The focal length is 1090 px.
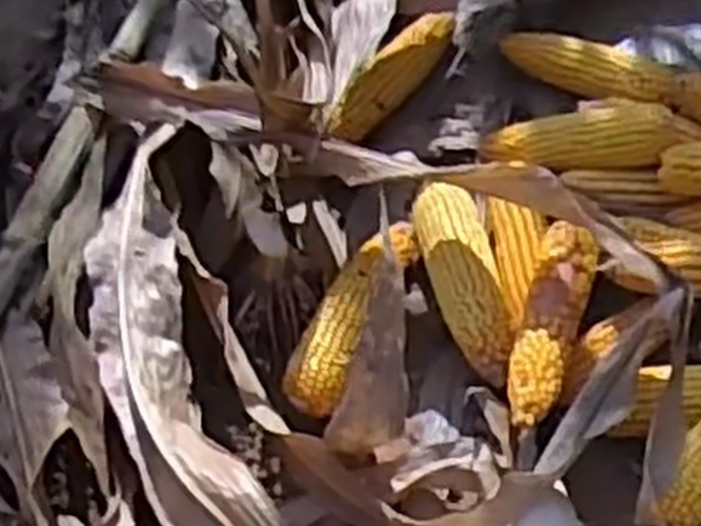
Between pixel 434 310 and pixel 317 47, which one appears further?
pixel 317 47

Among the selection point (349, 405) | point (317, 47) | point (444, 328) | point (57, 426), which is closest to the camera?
point (349, 405)

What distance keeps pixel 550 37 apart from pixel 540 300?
0.334m

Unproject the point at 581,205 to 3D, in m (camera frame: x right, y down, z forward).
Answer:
(0.173, -0.044, 0.811)

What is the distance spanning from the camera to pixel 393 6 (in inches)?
39.59

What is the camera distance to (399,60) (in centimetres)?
109.3

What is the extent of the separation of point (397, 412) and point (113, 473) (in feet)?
0.773

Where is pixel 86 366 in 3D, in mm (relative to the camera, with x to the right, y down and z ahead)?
(-191, 77, 842)

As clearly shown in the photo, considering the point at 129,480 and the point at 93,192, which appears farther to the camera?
the point at 93,192

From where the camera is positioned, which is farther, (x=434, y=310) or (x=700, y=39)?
(x=700, y=39)

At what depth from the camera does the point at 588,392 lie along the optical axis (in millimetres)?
777

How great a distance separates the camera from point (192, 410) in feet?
2.785

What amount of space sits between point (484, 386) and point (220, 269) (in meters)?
0.257

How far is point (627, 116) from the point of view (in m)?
0.945

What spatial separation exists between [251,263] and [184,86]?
15.4 cm

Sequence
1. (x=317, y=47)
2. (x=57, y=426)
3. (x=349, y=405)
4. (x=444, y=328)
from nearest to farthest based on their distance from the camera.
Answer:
1. (x=349, y=405)
2. (x=57, y=426)
3. (x=444, y=328)
4. (x=317, y=47)

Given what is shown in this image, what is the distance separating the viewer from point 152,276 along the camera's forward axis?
33.50 inches

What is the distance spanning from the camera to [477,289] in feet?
2.865

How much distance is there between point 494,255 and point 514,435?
0.184 m

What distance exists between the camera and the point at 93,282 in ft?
2.891

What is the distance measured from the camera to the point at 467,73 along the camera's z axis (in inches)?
43.71

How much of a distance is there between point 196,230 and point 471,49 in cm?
35.9

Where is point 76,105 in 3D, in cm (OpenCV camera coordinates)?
(-22.3, -12.9, 96.6)
